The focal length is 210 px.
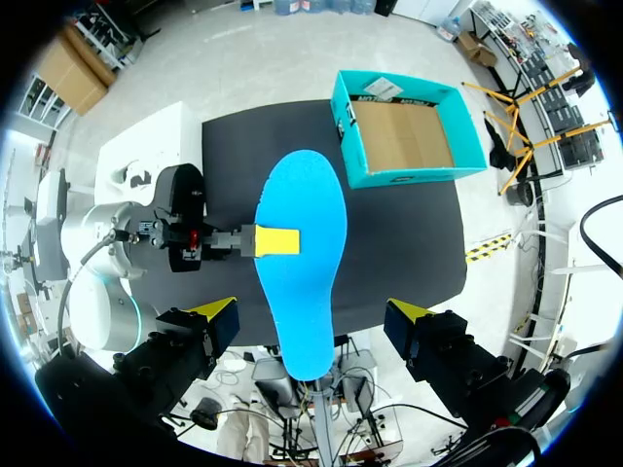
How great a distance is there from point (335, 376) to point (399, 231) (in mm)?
1026

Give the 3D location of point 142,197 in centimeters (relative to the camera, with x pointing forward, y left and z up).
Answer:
(50.0, 56.0, 10.7)

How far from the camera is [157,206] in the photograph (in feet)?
0.513

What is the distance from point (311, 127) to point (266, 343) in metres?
0.647

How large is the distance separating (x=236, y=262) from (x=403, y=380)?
178.9cm

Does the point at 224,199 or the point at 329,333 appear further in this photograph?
the point at 224,199

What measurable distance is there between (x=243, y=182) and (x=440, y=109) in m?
0.706

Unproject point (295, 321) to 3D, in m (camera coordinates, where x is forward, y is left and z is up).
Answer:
(0.190, 0.018, -0.091)

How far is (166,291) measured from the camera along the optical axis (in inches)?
20.40

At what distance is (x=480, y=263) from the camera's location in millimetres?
1399

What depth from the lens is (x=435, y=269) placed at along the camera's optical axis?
0.566 meters

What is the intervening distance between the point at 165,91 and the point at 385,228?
2149mm

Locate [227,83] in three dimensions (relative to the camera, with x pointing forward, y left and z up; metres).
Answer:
(1.267, 0.702, 1.197)

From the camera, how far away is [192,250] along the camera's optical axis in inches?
6.39

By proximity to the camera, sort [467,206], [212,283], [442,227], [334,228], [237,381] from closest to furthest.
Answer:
[334,228], [212,283], [442,227], [237,381], [467,206]

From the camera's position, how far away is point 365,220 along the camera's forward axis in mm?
552

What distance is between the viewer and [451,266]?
0.570 m

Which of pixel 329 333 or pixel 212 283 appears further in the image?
pixel 212 283

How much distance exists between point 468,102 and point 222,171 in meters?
2.398

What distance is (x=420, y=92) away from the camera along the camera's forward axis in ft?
1.571

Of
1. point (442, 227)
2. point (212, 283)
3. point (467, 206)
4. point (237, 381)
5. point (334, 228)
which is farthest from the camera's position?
point (467, 206)

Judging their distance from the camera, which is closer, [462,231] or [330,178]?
[330,178]

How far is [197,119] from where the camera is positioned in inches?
19.10
